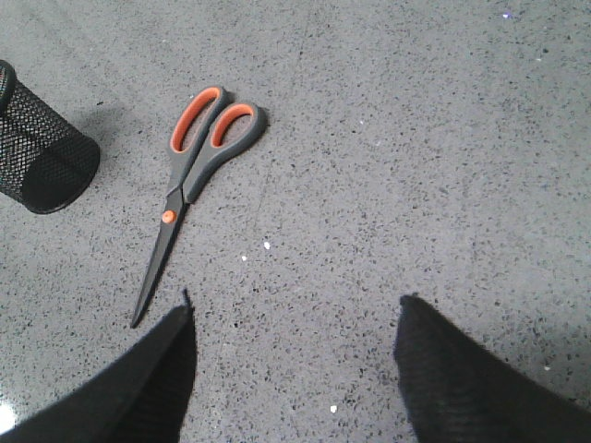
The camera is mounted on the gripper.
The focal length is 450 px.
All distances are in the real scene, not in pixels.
From pixel (384,269) to pixel (19,387) it is 26 centimeters.
Pixel (54,66) has a depth from the camera of 50 centimeters.
From the viewpoint of this photo, pixel (448,324) is 10 centimeters away.
